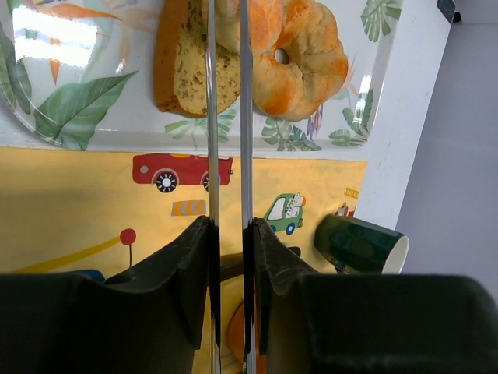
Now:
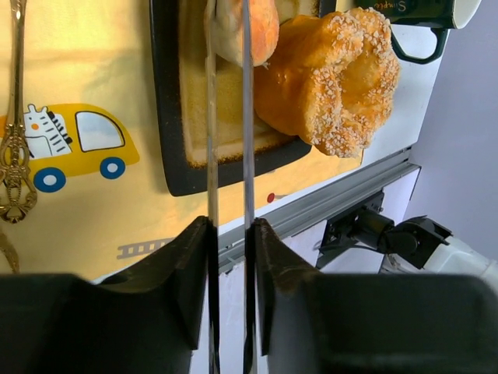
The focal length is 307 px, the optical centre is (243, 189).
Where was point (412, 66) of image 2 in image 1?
hidden
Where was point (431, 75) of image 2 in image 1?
hidden
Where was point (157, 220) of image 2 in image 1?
out of view
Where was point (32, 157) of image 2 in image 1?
out of view
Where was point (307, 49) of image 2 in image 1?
hidden
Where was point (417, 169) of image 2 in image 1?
hidden
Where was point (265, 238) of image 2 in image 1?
on the gripper
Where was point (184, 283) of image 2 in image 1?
on the gripper
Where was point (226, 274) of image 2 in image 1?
out of view
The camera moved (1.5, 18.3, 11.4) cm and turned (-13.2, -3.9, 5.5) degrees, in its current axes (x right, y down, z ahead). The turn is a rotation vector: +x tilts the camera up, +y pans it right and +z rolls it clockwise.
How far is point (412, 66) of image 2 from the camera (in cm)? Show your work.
Same point in image 1: hidden, so can't triangulate
Depth ≈ 52.3 cm
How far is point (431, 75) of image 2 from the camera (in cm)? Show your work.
Same point in image 1: hidden, so can't triangulate
Depth ≈ 59.6 cm
